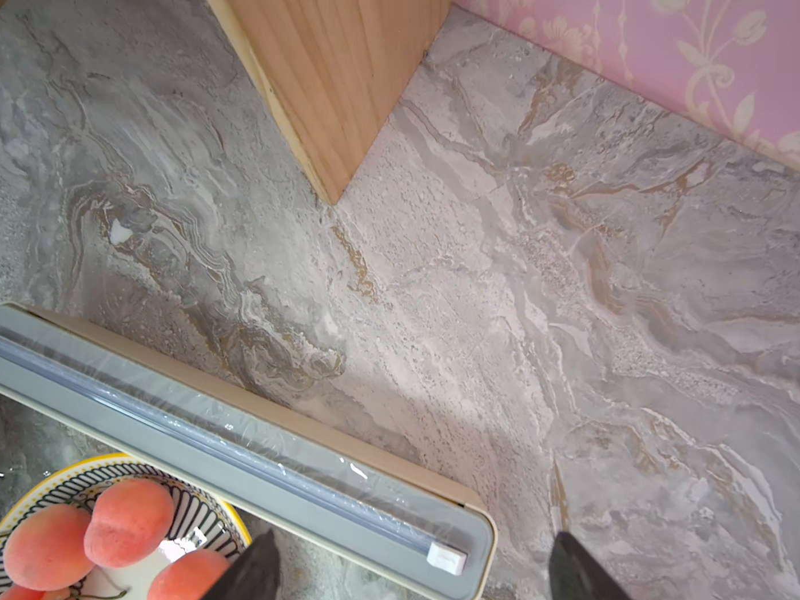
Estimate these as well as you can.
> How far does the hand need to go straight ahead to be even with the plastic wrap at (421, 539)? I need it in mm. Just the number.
85
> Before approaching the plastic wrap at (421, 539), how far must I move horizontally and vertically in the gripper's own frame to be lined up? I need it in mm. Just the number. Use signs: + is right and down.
6, 107
